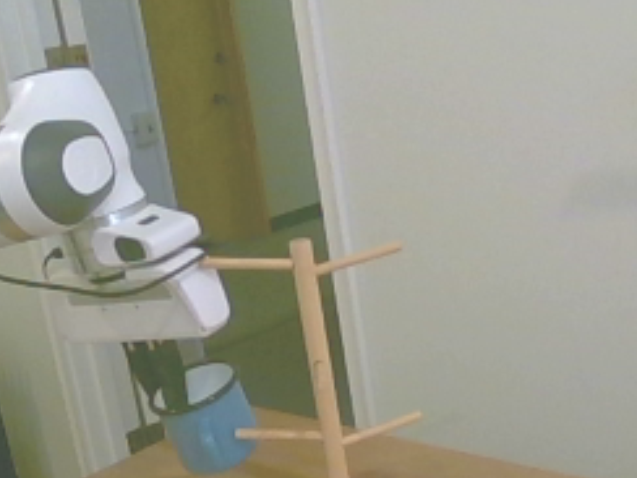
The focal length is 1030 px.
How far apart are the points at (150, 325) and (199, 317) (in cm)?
6.6
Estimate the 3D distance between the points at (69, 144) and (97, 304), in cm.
19.8
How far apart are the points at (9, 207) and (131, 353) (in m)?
0.223
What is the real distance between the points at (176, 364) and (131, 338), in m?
0.048
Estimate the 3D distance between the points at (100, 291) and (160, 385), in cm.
10.4
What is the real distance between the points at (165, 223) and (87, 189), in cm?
9.5
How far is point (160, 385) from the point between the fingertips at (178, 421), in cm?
4.7
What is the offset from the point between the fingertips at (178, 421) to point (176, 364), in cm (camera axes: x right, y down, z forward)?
0.2, -5.7, -2.3
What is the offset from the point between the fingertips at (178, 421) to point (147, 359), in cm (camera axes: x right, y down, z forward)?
-2.3, -6.3, -3.2
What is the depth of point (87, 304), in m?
0.973
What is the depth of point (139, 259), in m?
0.889
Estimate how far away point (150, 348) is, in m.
0.963
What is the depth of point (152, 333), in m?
0.942
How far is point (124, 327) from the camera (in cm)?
95.9
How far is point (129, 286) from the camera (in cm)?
93.6
